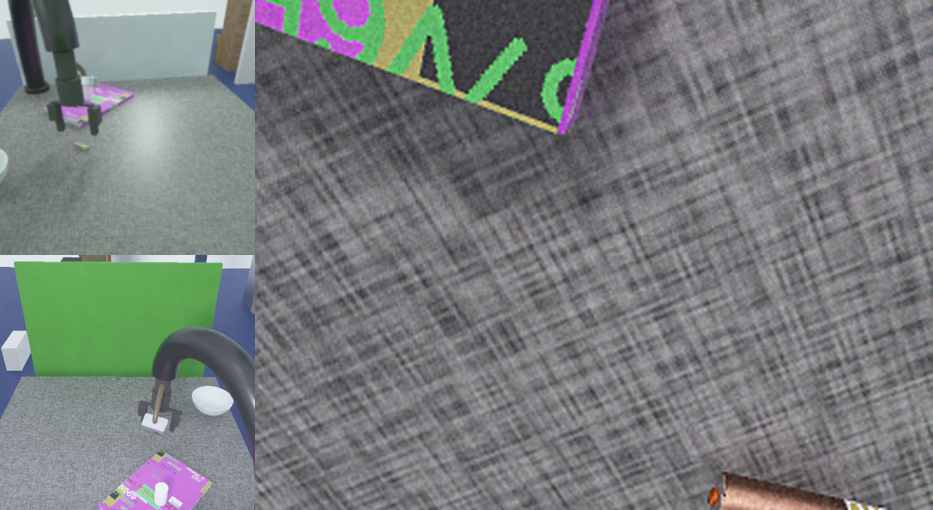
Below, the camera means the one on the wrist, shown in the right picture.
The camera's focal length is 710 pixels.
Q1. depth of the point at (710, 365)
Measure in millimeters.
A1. About 129 millimeters.

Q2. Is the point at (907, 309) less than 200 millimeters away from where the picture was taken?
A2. yes

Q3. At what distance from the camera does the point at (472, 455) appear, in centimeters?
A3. It's 14.2 centimeters away.

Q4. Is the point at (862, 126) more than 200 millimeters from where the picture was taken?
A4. no

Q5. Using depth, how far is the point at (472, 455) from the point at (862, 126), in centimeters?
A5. Approximately 9.5 centimeters.

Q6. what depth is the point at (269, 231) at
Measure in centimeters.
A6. I'd estimate 13.0 centimeters.

